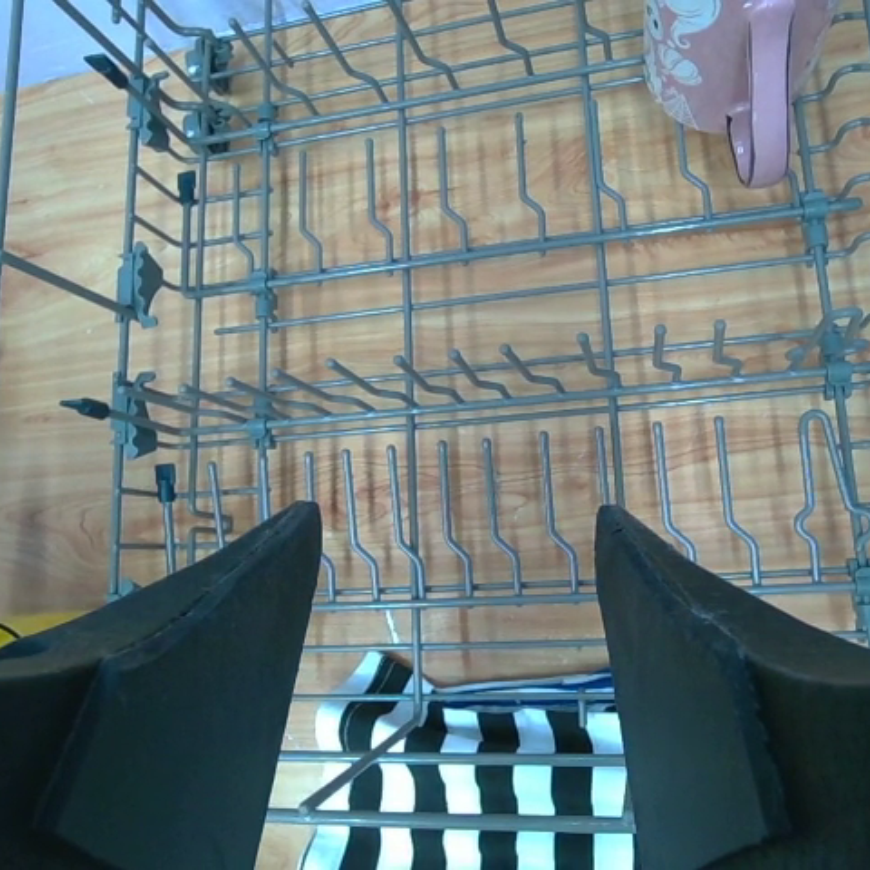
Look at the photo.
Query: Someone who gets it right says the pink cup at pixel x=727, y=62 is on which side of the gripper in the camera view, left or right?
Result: Right
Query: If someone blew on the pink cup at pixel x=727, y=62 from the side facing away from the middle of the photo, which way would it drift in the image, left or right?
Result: Left
